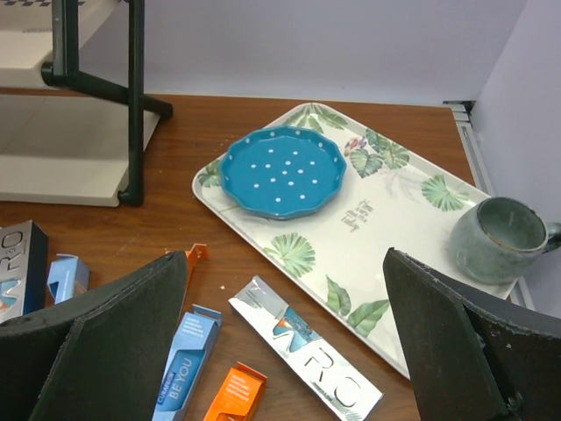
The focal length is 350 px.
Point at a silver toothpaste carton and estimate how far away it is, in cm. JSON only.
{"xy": [344, 389], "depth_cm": 33.8}
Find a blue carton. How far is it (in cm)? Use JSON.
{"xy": [68, 274], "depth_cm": 42.0}
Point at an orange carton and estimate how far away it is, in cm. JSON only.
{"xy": [237, 401], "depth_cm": 34.0}
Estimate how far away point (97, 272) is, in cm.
46.3
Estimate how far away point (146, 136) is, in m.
0.602
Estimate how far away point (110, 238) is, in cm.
49.6
